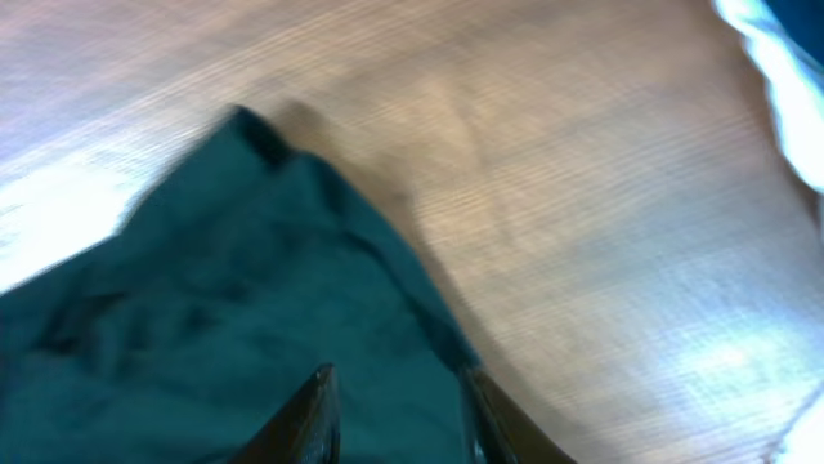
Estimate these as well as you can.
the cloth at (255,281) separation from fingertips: 14 centimeters
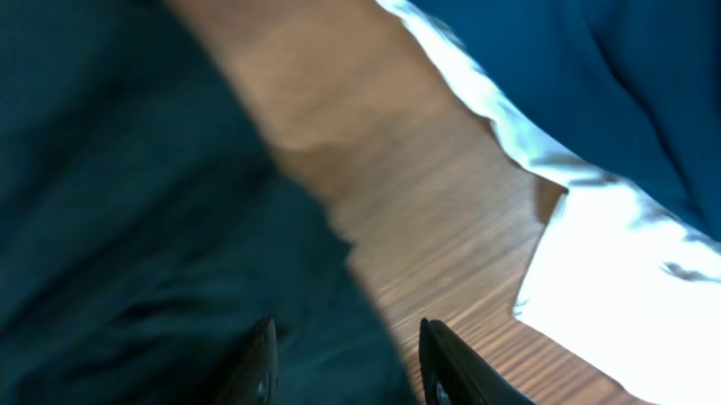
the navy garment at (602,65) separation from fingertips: 19 centimeters
